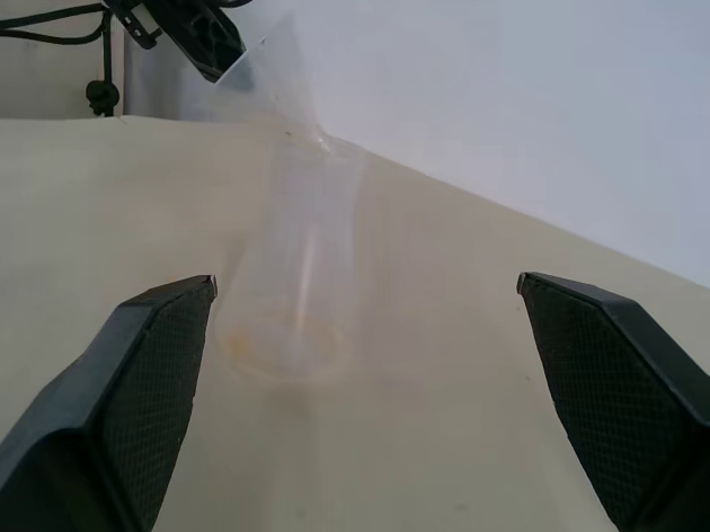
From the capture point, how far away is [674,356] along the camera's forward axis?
6.4 cm

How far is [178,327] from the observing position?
0.256 ft

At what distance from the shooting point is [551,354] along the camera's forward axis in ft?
0.291

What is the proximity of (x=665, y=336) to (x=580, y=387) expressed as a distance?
16 millimetres

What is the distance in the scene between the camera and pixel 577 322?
0.079 meters

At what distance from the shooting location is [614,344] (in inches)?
2.72

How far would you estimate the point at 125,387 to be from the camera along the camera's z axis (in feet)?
0.199

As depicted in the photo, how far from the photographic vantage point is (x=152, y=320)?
69 millimetres

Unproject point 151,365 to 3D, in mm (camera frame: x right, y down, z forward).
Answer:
(-31, 15, 67)

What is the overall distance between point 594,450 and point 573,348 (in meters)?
0.017

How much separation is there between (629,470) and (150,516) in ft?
0.240

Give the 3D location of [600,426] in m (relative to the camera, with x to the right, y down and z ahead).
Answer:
(0.040, 0.026, 0.072)

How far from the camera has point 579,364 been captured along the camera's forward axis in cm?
7.8

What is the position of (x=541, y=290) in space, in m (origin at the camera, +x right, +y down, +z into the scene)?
(0.039, 0.005, 0.094)

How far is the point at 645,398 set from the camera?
0.208 feet
